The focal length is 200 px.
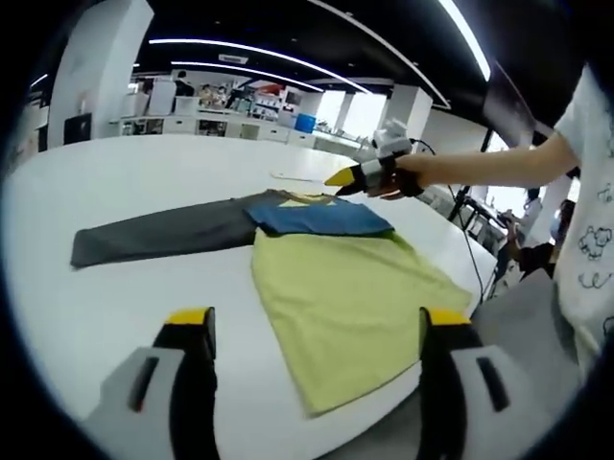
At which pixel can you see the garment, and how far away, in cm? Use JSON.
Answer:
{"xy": [355, 287], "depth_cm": 27.1}

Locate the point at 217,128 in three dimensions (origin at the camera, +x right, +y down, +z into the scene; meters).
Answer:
(-2.400, -2.348, 4.117)

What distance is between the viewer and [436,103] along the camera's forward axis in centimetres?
393.5

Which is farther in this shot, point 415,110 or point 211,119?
point 415,110

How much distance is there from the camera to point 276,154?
846 millimetres

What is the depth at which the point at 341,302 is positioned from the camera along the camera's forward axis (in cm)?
24.0

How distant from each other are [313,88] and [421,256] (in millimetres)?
7792

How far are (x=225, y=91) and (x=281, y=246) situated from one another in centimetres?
682.9

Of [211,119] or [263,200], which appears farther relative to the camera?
[211,119]

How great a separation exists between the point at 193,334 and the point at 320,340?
0.486 feet

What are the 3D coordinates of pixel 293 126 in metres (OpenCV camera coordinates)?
(-0.337, -1.466, 2.764)

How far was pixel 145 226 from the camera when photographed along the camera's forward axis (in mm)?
232

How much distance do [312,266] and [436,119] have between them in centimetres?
597.1

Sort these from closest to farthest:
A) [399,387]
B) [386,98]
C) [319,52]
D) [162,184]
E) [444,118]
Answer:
[399,387] → [162,184] → [319,52] → [444,118] → [386,98]

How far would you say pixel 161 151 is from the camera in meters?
0.534

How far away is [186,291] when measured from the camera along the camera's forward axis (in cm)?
18.1

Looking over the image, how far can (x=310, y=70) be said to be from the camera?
5.244m

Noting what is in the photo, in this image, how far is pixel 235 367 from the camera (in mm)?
134

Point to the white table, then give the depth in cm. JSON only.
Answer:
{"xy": [144, 182], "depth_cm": 33.5}
